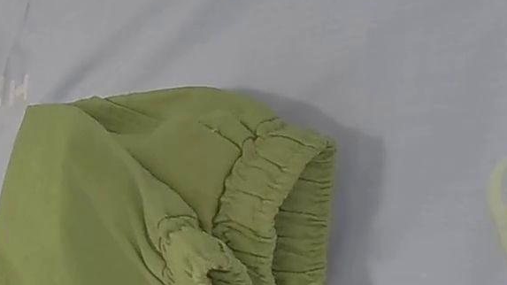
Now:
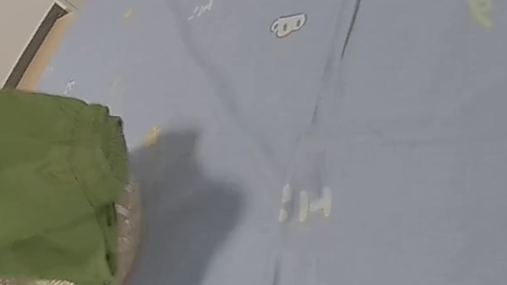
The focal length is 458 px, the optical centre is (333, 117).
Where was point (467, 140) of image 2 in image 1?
[96, 8]
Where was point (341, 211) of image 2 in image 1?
[29, 90]
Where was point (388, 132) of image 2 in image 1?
[59, 14]
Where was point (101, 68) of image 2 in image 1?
out of view
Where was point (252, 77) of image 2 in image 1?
out of view
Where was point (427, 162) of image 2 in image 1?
[73, 34]
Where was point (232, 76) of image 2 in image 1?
out of view
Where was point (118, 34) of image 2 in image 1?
out of view
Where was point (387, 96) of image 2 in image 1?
out of view
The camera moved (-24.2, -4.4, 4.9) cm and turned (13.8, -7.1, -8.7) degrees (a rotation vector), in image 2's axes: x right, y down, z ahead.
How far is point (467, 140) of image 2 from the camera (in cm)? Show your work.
Match in image 1: (96, 8)
Lens distortion: too large to triangulate
Depth: about 33.7 cm
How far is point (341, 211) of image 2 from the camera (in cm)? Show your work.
Match in image 1: (29, 90)
Lens distortion: too large to triangulate
Depth: about 36.5 cm
